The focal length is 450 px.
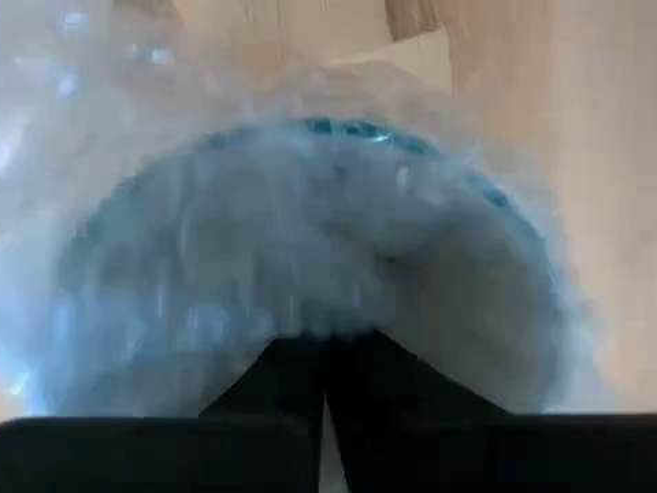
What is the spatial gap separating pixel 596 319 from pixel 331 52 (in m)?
0.162

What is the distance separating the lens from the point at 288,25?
14.9 cm

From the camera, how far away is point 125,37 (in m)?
0.142

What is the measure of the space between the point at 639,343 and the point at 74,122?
0.255m

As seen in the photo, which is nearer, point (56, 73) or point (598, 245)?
point (56, 73)

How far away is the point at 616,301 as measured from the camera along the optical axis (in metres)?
0.206

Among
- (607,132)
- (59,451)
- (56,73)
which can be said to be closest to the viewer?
(59,451)

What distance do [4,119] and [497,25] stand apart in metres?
0.175

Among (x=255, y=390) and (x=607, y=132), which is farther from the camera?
(x=607, y=132)

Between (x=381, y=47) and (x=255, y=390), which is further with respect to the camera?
(x=381, y=47)

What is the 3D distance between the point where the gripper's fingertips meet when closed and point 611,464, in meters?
0.076

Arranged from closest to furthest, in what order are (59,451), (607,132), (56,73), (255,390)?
(59,451), (255,390), (56,73), (607,132)

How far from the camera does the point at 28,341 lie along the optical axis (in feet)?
0.551

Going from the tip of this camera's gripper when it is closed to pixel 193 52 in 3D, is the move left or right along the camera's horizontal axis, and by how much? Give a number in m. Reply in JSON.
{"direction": "left", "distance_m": 0.045}

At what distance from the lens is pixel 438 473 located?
0.048 metres

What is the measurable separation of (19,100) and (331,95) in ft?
0.355

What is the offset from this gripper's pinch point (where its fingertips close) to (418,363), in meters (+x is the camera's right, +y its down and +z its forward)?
(0.015, 0.000, -0.036)

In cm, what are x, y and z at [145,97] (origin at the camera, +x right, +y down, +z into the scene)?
(-6.4, -5.2, 14.8)

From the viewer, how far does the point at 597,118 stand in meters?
0.177

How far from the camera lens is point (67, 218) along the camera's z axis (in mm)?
156

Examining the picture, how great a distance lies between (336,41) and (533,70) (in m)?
0.073

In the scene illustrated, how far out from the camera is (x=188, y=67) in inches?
5.82

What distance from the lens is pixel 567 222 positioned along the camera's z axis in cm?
18.9

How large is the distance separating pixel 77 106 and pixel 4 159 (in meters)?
0.033

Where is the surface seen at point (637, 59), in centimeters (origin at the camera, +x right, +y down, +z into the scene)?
(11.1, -6.8, 17.2)

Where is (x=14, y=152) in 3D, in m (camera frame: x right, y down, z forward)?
(-0.112, -0.033, 0.146)

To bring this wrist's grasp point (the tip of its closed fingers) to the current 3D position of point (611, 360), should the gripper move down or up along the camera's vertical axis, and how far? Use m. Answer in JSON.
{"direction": "down", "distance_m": 0.034}
